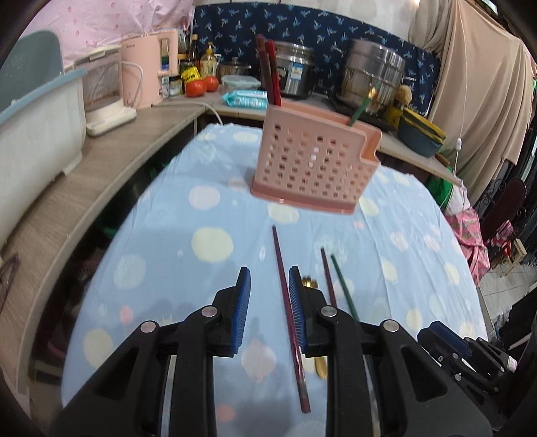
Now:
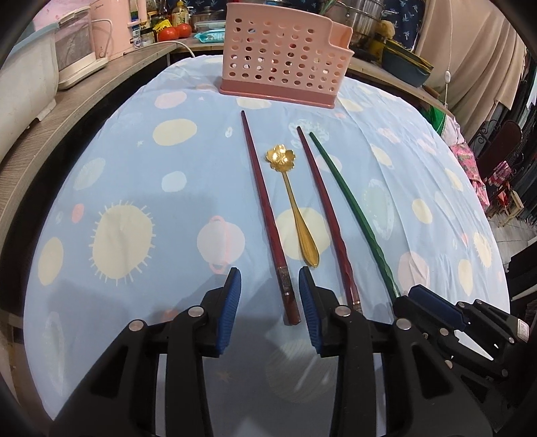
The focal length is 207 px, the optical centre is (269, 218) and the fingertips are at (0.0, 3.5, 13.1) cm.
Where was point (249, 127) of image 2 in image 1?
[280, 248]
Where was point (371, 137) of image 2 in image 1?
[382, 249]
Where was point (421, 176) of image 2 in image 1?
[420, 282]
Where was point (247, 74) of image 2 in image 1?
[279, 182]
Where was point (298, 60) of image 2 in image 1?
[329, 173]
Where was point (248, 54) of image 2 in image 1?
[283, 163]
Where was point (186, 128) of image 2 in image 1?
[223, 244]
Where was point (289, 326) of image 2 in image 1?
[302, 413]
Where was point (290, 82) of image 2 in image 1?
[318, 192]
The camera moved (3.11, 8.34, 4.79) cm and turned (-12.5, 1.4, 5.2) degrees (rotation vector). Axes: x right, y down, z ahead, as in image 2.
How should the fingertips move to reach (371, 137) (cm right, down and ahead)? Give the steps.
Same point in image 1: (382, 249)
Lens distortion: too large to triangulate
Estimated depth ~ 25.5 cm
Right of the camera ~ 14.6 cm
Down from the camera ~ -11.5 cm
Offset = (right, down, depth) - fingertips = (14.6, -11.5, 25.5) - (0.0, 3.5, 13.1) = (14.6, -15.0, 12.4) cm
Between the fingers? no
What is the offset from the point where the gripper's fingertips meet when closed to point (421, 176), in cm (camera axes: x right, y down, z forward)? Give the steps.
Same point in image 1: (420, 282)
Lens distortion: too large to triangulate
Estimated depth ~ 23.0 cm
Right of the camera ~ 21.5 cm
Down from the camera ~ -5.8 cm
Offset = (right, down, depth) - fingertips = (21.5, -5.8, 23.0) - (0.0, 3.5, 13.1) = (21.5, -9.3, 9.9) cm
Between the fingers? no
